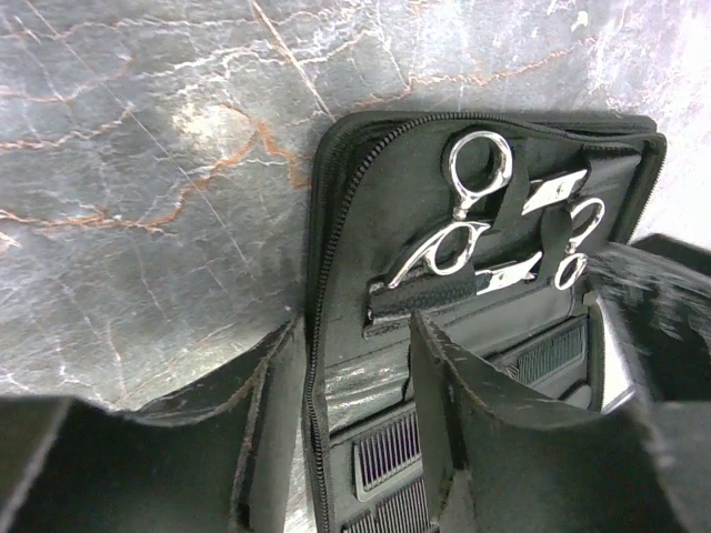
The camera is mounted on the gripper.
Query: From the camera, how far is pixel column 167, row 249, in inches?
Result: Roughly 4.5 in.
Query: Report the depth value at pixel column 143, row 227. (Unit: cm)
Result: Roughly 10.9 cm.
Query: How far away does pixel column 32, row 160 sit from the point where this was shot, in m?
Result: Roughly 0.090 m.
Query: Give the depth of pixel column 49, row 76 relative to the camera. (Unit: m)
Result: Roughly 0.086 m.
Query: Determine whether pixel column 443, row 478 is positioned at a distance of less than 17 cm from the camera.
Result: Yes.
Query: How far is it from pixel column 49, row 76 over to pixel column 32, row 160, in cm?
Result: Roughly 1.8 cm.
